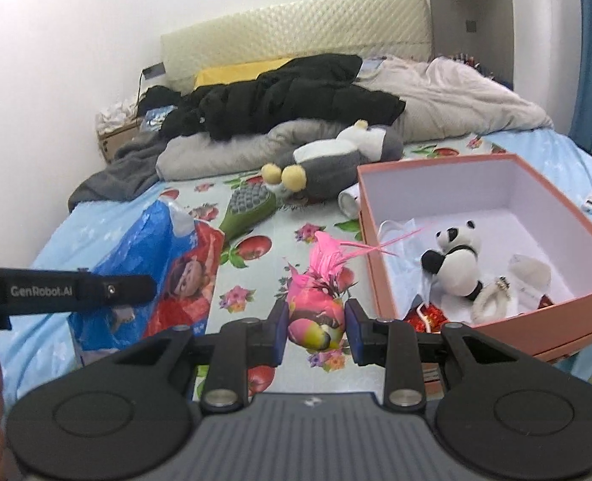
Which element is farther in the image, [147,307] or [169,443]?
[147,307]

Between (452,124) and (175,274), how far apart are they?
2.855ft

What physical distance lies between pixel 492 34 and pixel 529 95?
1.644ft

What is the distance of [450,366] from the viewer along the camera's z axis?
0.235ft

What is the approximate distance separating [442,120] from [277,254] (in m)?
0.626

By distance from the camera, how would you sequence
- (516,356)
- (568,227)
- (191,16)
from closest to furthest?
(516,356) < (568,227) < (191,16)

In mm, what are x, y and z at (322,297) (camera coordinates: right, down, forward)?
(12, 26, 144)

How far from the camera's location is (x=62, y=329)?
0.457m

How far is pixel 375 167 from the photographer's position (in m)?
0.499

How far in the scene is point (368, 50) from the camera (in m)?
1.770

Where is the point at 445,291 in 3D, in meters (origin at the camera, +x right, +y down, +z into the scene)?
(0.194, 0.067, 0.374)

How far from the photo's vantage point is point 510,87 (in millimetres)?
1538

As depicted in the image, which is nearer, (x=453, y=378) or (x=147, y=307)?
(x=453, y=378)

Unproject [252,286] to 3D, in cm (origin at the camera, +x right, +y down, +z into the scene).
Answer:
(-7.1, 7.3, 50.3)

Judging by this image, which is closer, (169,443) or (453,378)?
(169,443)

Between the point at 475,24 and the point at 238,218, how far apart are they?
7.552 ft

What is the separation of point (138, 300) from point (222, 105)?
80.3 cm

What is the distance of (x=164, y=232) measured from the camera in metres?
0.212

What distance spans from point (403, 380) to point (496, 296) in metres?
0.384

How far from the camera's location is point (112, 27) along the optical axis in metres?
1.557

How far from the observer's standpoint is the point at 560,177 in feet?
1.862

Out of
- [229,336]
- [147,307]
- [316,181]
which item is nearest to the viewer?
[229,336]

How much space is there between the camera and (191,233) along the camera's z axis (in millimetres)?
219
